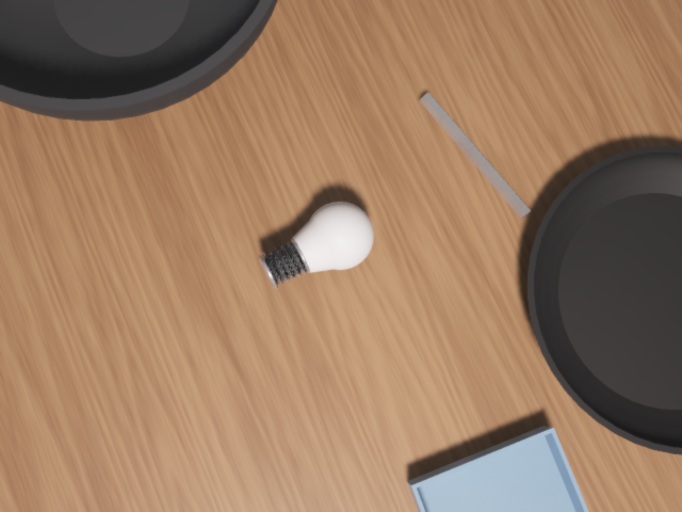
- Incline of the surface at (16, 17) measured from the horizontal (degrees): 35
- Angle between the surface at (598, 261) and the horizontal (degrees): 0
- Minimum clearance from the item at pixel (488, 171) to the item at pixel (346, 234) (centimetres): 5.9
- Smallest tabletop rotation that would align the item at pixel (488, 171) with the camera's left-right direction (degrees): 51
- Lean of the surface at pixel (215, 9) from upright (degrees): 56
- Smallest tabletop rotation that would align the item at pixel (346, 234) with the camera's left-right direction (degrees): 28
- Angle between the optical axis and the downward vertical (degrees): 11
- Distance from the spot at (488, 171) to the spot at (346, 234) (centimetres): 8.0
